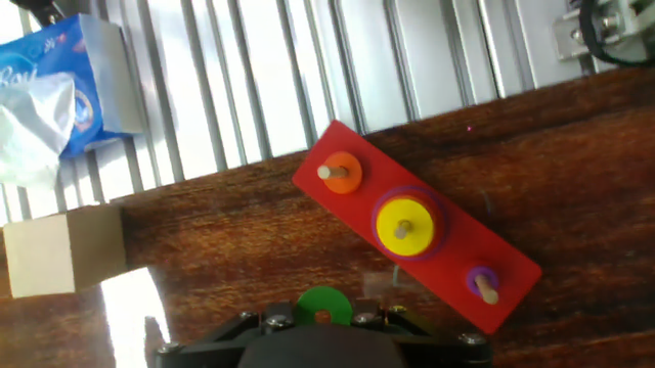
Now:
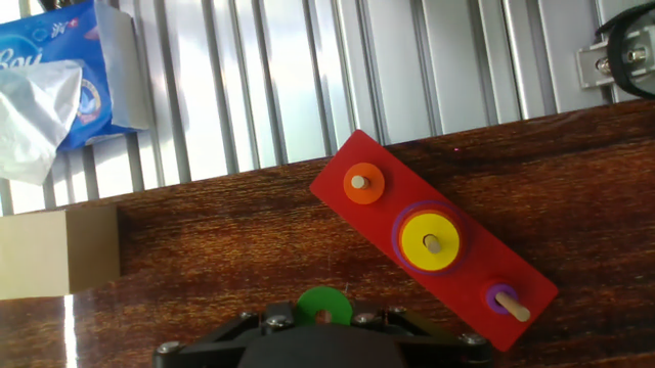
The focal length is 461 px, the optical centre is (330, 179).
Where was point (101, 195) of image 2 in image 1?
[106, 197]
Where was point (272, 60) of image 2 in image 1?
[252, 57]
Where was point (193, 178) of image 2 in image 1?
[186, 176]
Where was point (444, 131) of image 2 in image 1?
[421, 115]
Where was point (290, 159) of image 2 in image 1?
[274, 154]
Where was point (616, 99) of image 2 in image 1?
[596, 69]
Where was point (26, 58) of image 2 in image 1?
[23, 74]
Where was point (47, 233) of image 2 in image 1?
[51, 236]
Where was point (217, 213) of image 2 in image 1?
[210, 209]
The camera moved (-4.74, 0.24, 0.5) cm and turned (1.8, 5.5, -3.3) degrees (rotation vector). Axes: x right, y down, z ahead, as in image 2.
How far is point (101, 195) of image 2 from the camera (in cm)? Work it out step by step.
In image 1: (106, 197)
Lens distortion: small
Without the rotation = (106, 197) rotated by (-1.8, -5.5, 3.3) degrees = (47, 198)
Parallax in x = 47 - 101 = -54 px
Pixels from centre = 47 - 330 = -283 px
Depth = (focal length × move right - pixels from centre × move ahead) / parallax = (461 × (-4.74) - (-283) × 0.5) / (-54) = (-2185.14 - (-141.5)) / (-54) = -2043.64 / (-54) = 37.8 cm
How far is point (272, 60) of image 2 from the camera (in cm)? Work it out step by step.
In image 1: (252, 57)
Lens distortion: small
Without the rotation = (252, 57) rotated by (-1.8, -5.5, 3.3) degrees = (213, 64)
Parallax in x = 213 - 272 = -59 px
Pixels from centre = 213 - 330 = -117 px
Depth = (focal length × move right - pixels from centre × move ahead) / parallax = (461 × (-4.74) - (-117) × 0.5) / (-59) = (-2185.14 - (-58.5)) / (-59) = -2126.64 / (-59) = 36.0 cm
